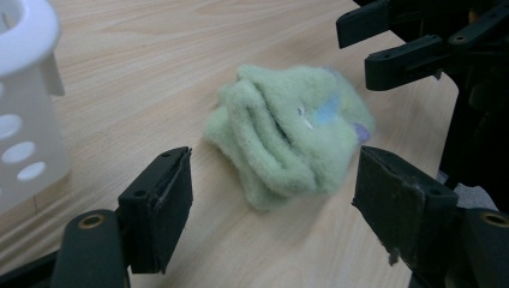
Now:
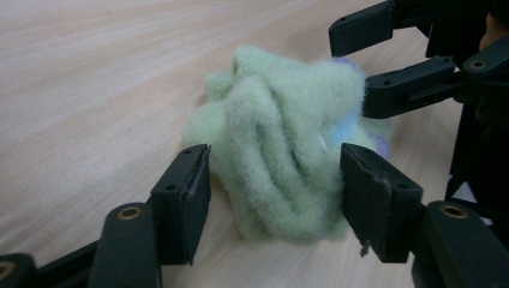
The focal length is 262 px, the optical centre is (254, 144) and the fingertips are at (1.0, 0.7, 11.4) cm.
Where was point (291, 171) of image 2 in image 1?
[277, 139]
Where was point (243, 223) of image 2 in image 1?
[251, 193]
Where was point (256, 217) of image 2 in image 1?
[262, 184]
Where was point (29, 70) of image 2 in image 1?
[92, 89]
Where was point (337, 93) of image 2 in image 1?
[310, 85]
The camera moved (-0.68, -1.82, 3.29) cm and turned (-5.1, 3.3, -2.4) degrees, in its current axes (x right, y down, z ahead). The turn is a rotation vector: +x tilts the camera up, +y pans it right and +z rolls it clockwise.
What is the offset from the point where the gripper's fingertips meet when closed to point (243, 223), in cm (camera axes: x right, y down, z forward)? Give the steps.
Match in image 1: (251, 193)
Lens distortion: small
Corrected for the turn = (251, 193) rotated by (5.1, -3.3, 2.4) degrees = (234, 169)
Disparity in y = 169 - 223 = -54 px
Pixels from centre = 169 - 144 = 25 px
Depth = (focal length * move down - pixels from centre * move ahead) / disparity = (262 * (-1.82) - 25 * 3.29) / (-54) = (-476.84 - 82.25) / (-54) = -559.09 / (-54) = 10.4 cm
Right of the camera = (x - centre x) * depth / focal length = (243 - 254) * 10.4 / 262 = -0.4 cm
Down from the camera = (y - centre y) * depth / focal length = (223 - 144) * 10.4 / 262 = 3.1 cm
Offset = (right, down, depth) - fingertips = (-0.4, 3.1, 10.4) - (1.0, 0.7, 11.4) = (-1.4, 2.4, -1.0) cm
Between the fingers? no
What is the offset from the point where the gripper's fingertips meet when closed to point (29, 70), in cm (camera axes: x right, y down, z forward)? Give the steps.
Match in image 1: (92, 89)
Lens distortion: small
Corrected for the turn = (92, 89) rotated by (5.1, -3.3, 2.4) degrees = (69, 54)
Disparity in x = 69 - 29 = 40 px
Pixels from centre = 69 - 254 = -185 px
Depth = (focal length * move right - pixels from centre * move ahead) / disparity = (262 * (-0.68) - (-185) * 3.29) / 40 = (-178.16 - (-608.65)) / 40 = 430.49 / 40 = 10.8 cm
Right of the camera = (x - centre x) * depth / focal length = (29 - 254) * 10.8 / 262 = -9.3 cm
Down from the camera = (y - centre y) * depth / focal length = (70 - 144) * 10.8 / 262 = -3.1 cm
Offset = (right, down, depth) - fingertips = (-9.3, -3.1, 10.8) - (1.0, 0.7, 11.4) = (-10.3, -3.8, -0.6) cm
Between the fingers? no
